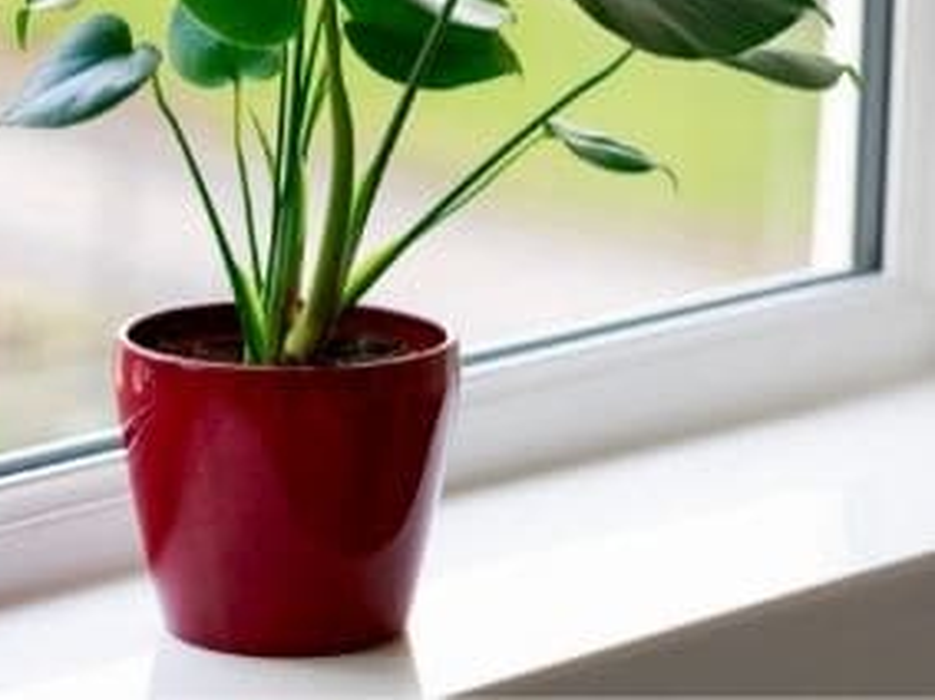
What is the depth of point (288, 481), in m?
1.868
